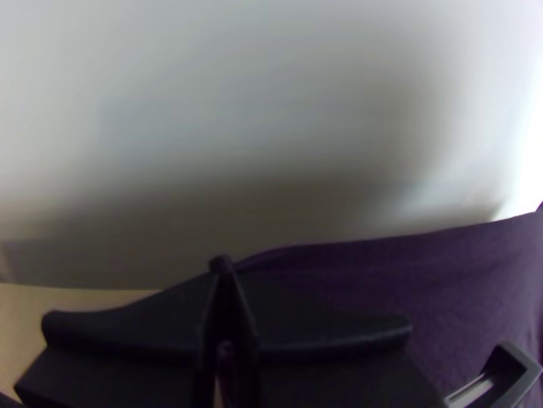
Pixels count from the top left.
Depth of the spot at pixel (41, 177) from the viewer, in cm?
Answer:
Roughly 18.3 cm.
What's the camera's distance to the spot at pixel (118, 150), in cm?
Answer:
I'd estimate 19.5 cm.
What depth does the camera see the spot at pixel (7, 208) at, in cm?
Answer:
Roughly 18.5 cm.
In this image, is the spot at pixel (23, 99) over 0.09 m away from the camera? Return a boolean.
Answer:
True
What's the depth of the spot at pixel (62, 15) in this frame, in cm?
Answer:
10.5 cm from the camera.
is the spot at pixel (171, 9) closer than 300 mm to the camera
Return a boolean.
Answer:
True
